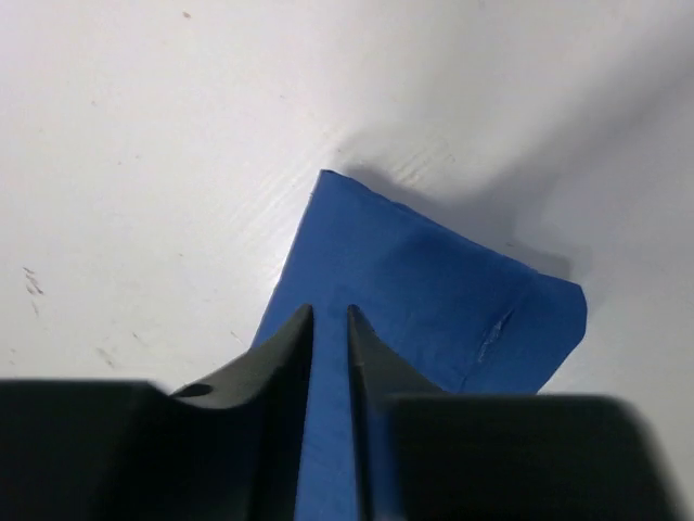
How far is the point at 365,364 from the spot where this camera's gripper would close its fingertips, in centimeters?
5.9

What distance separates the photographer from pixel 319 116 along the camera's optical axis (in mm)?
242

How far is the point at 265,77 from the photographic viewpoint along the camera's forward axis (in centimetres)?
24.7

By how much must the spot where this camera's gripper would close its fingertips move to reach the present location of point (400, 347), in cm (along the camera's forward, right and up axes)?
(5.3, 3.2, -2.3)

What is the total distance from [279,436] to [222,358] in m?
0.238

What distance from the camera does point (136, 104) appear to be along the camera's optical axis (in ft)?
0.907

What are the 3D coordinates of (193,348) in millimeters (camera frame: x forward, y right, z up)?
(306, -110, -62)

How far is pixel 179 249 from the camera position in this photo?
0.953 ft

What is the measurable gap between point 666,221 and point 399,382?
194 millimetres

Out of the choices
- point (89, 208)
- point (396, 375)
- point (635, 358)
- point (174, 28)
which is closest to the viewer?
point (396, 375)

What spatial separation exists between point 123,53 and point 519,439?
0.323m

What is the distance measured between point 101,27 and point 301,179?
6.64 inches

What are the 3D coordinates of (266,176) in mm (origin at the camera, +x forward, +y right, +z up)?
(260, -48, 53)

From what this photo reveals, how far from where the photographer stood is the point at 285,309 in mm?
221

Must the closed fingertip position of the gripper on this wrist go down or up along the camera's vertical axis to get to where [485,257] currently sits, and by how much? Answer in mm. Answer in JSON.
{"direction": "up", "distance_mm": 20}

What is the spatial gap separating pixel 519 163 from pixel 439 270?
0.078 m

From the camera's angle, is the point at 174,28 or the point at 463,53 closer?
the point at 463,53

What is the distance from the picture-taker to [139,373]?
1.074 feet

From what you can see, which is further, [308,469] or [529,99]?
[308,469]

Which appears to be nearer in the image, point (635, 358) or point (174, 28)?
point (635, 358)

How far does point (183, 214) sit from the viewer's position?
0.930 feet

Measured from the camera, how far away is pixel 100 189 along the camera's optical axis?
0.300m

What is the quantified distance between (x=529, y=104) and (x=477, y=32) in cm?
4.5

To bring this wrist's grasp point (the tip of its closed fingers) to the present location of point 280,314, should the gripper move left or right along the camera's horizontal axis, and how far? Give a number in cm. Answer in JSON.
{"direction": "left", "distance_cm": 2.8}

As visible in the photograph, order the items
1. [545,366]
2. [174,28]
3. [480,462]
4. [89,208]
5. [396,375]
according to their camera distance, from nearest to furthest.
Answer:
1. [480,462]
2. [396,375]
3. [545,366]
4. [174,28]
5. [89,208]

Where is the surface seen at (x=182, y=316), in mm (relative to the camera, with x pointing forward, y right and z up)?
(302, -116, -38)

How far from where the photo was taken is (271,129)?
0.252 meters
